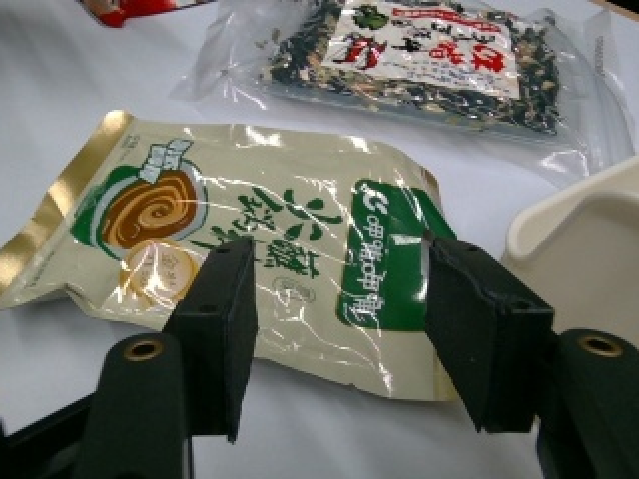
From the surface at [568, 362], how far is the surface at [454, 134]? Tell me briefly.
They're about 7.8 inches apart.
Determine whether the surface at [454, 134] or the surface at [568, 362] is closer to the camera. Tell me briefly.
It's the surface at [568, 362].
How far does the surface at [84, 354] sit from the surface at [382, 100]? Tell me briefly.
It's about 7.7 inches.
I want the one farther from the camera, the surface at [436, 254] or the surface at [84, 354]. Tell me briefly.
The surface at [84, 354].
